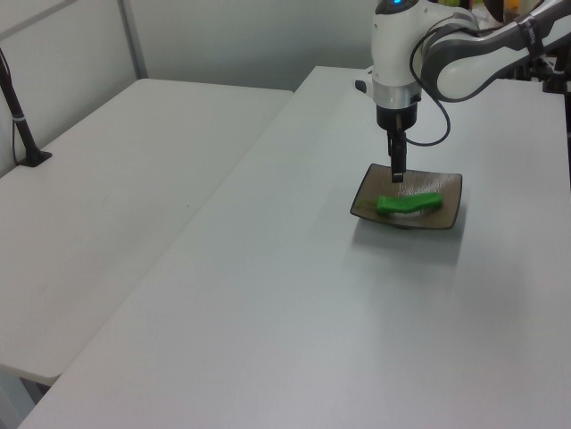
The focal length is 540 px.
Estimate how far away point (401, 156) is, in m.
1.014
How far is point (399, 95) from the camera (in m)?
0.951
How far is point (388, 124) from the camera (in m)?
1.010
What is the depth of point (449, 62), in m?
0.813
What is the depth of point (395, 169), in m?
1.035
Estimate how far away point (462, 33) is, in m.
0.838
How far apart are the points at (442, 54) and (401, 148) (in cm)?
22.2
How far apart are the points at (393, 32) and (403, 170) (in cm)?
26.6
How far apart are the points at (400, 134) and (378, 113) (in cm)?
5.6
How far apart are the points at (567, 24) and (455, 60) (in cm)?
15.9
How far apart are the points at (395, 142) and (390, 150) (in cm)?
3.1
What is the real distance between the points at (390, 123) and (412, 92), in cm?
7.6
